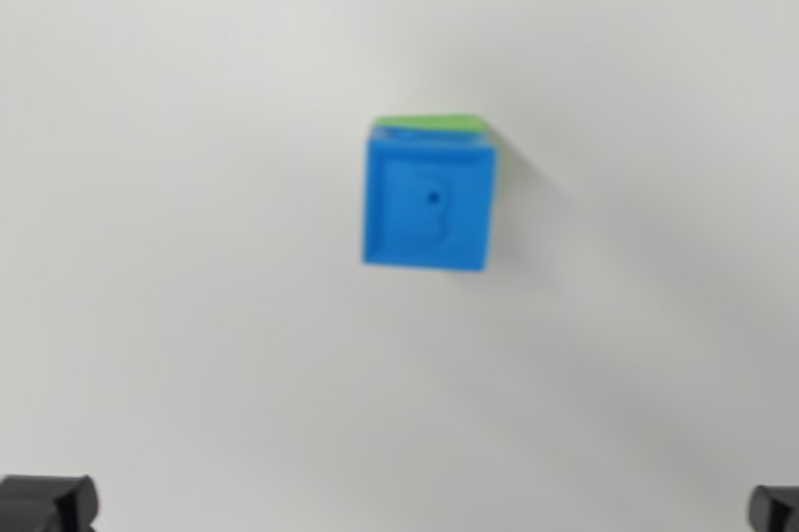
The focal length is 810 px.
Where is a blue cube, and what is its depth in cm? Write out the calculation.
Location: (430, 164)
Opposite edges: (368, 189), (493, 194)
Size in pixels = √((493 - 368)² + (194 - 189)²) = 125 px
Real size ≈ 5.2 cm
Depth = focal length × real size / size in pixels = 810 × 5.2 / 125 = 33.7 cm
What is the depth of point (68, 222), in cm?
44.7
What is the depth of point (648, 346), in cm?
46.9
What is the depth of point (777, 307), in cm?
46.3
